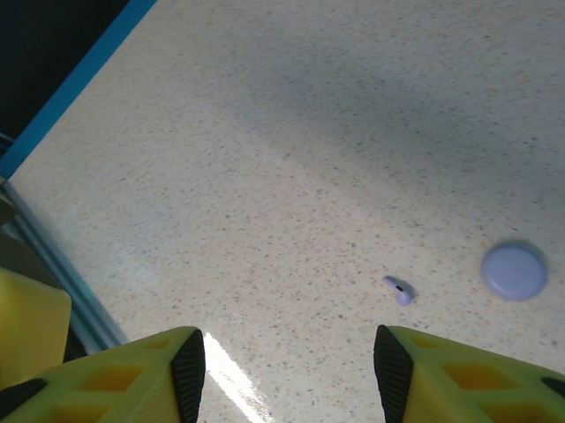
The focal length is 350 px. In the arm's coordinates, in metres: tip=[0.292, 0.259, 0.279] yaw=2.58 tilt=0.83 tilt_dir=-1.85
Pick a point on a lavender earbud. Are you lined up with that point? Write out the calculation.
Lavender earbud: pixel (399, 290)
Going straight down, the gripper lands at: (370, 335)
Offset right in the image ≈ 0.031 m
Offset up in the image ≈ 0.041 m
Image right, in the arm's axes = (cos(yaw), sin(yaw)) = (cos(2.58), sin(2.58)) = (-0.846, 0.533)
Image up, in the arm's axes = (-sin(yaw), cos(yaw)) = (-0.533, -0.846)
Move = offset right × image right + offset up × image up = 0.031 × (-0.846, 0.533) + 0.041 × (-0.533, -0.846) = (-0.048, -0.018) m
Goal = tip + move = (0.292, 0.259) + (-0.048, -0.018) = (0.244, 0.241) m
Distance to move = √((-0.048)² + (-0.018)²) = 0.051 m
Lined up (within 0.02 m)? 0.051 ≥ 0.02, so no
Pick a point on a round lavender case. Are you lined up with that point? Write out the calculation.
Round lavender case: pixel (514, 270)
Going straight down, the gripper lands at: (370, 335)
Offset right in the image ≈ 0.128 m
Offset up in the image ≈ 0.052 m
Image right, in the arm's axes = (cos(yaw), sin(yaw)) = (cos(2.58), sin(2.58)) = (-0.846, 0.533)
Image up, in the arm's axes = (-sin(yaw), cos(yaw)) = (-0.533, -0.846)
Move = offset right × image right + offset up × image up = 0.128 × (-0.846, 0.533) + 0.052 × (-0.533, -0.846) = (-0.136, 0.024) m
Goal = tip + move = (0.292, 0.259) + (-0.136, 0.024) = (0.156, 0.283) m
Distance to move = √((-0.136)² + 0.024²) = 0.138 m
Lined up (within 0.02 m)? 0.138 ≥ 0.02, so no
